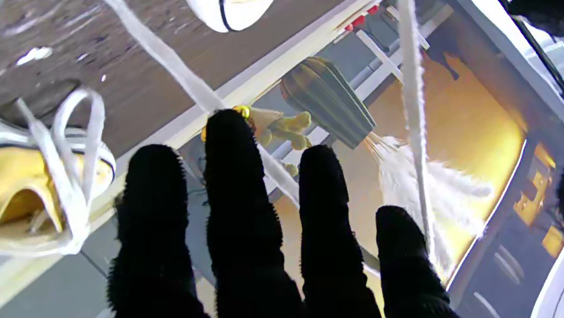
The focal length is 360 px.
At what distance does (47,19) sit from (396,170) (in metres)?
0.573

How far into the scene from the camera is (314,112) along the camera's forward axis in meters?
0.610

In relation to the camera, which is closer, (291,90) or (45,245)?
(45,245)

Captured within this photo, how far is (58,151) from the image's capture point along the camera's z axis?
23.5 centimetres

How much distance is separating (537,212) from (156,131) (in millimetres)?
803

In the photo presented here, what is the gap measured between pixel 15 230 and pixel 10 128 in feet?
0.217

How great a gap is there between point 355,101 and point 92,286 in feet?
1.592

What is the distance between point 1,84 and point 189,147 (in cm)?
31.4

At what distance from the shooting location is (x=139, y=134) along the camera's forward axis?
44.6 cm

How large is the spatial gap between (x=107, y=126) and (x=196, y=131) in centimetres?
17.1

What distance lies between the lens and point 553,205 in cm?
77.3

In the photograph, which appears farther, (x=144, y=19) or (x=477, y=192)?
(x=477, y=192)

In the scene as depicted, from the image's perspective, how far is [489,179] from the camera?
0.718 m

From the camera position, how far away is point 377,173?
24.78 inches

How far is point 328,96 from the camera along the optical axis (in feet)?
2.052

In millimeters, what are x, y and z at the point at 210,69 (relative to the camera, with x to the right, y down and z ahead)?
(-85, -109, 434)

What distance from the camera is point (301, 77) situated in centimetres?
61.4

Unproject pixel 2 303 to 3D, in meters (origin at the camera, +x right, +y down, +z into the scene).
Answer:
(-0.310, 0.160, 0.429)

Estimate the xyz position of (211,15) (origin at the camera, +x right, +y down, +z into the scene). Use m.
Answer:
(-0.044, -0.091, 0.225)

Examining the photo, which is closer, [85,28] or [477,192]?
[85,28]

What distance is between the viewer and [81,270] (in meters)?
0.457
